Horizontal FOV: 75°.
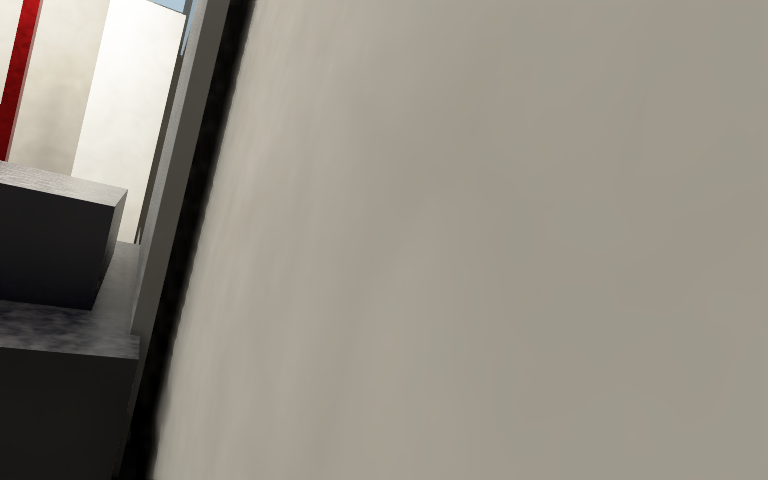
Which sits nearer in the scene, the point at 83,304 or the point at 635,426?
the point at 635,426

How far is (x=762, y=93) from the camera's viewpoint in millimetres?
176

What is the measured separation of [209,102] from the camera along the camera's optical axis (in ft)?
7.480

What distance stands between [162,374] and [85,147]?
568.5cm

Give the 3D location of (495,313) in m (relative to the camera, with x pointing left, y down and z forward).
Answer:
(-0.061, 0.040, 0.276)

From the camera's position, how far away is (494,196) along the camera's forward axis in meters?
0.298

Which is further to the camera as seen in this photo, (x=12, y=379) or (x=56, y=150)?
(x=56, y=150)

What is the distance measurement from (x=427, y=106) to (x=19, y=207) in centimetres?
159.8

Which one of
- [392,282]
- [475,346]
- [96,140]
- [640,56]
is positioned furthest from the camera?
[96,140]

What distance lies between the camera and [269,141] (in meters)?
0.914

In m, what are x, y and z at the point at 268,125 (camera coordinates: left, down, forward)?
(0.218, -0.216, 0.952)

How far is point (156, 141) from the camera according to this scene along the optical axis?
21.631ft

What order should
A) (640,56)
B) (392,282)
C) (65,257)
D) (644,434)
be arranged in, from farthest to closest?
(65,257) > (392,282) > (640,56) > (644,434)

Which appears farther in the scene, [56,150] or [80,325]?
[56,150]

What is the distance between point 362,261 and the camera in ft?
1.463

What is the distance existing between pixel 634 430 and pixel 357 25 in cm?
53.5

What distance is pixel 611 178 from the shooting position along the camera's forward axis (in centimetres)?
22.6

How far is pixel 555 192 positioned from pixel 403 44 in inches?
10.62

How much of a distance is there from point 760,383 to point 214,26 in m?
1.619

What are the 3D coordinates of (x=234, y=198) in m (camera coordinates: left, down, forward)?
(0.333, -0.093, 1.127)

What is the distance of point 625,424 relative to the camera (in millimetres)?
196

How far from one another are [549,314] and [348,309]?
0.239 m

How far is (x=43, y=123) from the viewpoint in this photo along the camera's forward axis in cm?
639.0
